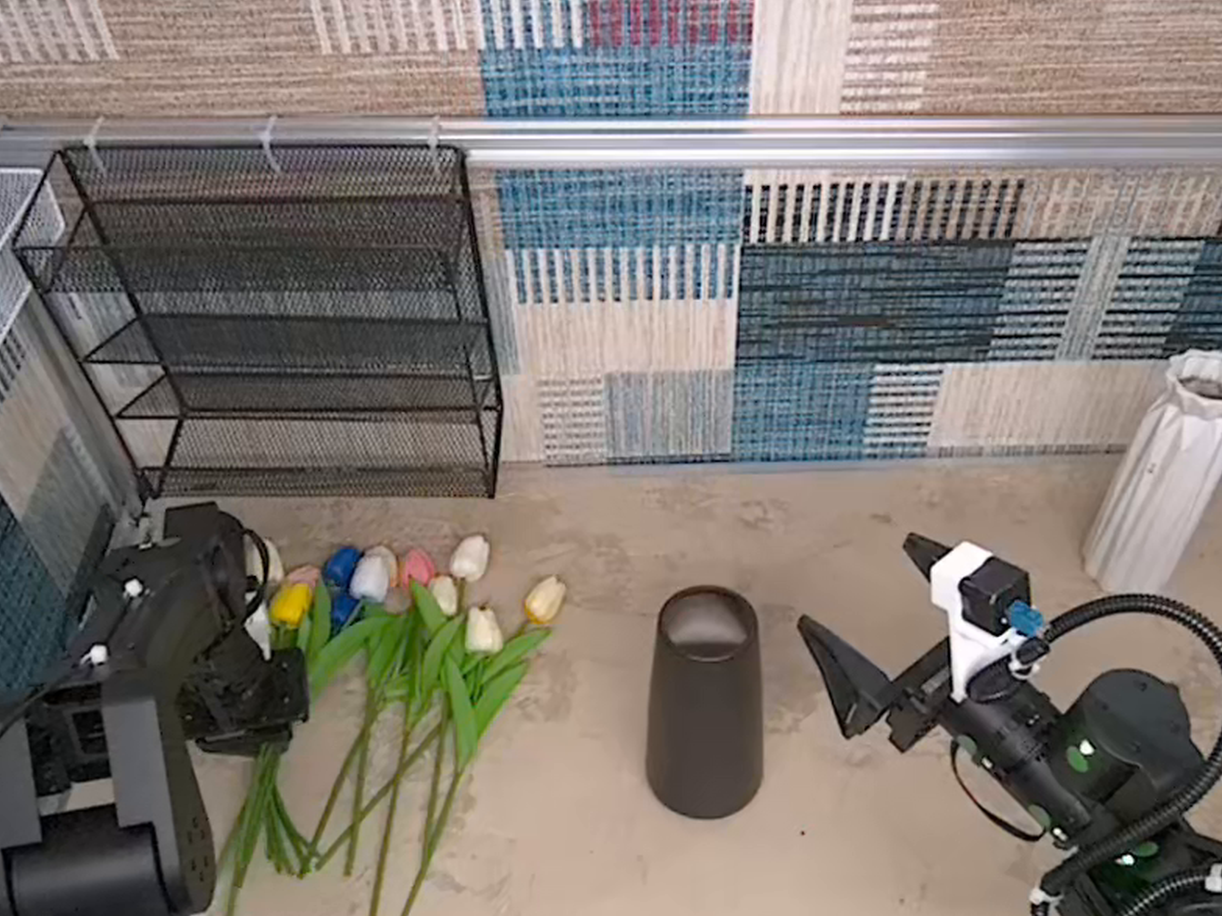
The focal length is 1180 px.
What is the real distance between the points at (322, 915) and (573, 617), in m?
0.344
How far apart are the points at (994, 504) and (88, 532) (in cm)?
92.2
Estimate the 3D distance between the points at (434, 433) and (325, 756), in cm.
37.6
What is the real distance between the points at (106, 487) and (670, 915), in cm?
74.4
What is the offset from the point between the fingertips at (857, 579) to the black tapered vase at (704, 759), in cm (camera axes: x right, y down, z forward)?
-9.1, 14.7, 20.1
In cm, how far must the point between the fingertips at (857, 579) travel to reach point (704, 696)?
18.2
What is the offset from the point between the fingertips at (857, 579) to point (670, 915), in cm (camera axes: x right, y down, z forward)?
-12.0, 26.6, 16.8
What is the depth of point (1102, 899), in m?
0.653
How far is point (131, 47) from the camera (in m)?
0.914
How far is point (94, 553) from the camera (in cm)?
120.1
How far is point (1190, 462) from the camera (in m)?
0.993
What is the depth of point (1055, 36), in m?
0.941
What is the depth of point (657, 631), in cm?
85.1
